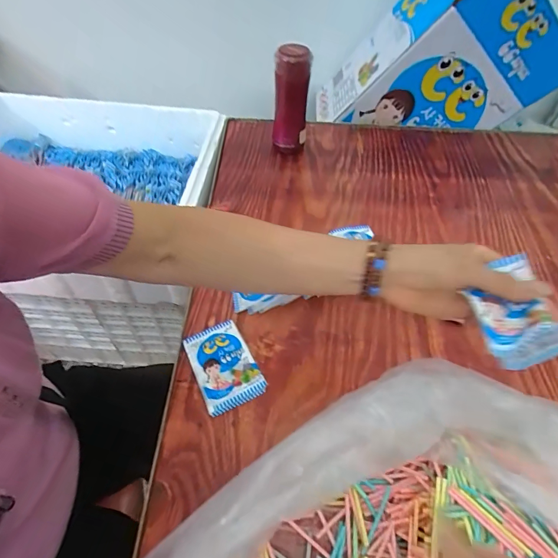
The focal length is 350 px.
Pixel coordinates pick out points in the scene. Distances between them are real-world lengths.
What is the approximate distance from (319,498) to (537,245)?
576mm

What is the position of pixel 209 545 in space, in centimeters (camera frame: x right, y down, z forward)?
(-5.0, 19.0, 24.8)

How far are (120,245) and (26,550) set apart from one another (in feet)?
1.009

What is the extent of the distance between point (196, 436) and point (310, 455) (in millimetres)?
159

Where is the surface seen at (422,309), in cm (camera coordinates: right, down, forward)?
(13.5, 2.9, 32.9)

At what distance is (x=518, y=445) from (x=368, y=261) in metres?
0.214

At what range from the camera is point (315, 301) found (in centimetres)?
50.5

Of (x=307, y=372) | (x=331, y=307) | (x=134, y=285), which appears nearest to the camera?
(x=307, y=372)

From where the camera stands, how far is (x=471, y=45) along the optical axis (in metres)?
0.710

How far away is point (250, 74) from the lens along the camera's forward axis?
28.25 inches

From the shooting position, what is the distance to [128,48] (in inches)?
35.06

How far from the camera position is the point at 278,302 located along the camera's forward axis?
19.18 inches

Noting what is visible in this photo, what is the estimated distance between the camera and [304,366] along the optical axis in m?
0.438

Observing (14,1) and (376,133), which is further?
(14,1)

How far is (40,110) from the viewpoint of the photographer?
2.771ft

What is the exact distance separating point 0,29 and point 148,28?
453 mm

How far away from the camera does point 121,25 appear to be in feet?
2.799

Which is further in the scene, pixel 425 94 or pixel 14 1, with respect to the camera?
pixel 14 1

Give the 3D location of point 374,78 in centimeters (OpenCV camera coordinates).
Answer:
(21.6, -45.5, 79.1)

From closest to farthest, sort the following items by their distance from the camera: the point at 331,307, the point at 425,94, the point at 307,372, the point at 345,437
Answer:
the point at 345,437 < the point at 307,372 < the point at 331,307 < the point at 425,94

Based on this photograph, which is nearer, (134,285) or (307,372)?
(307,372)

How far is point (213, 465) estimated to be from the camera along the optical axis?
370 millimetres

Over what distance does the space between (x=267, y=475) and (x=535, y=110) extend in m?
1.196
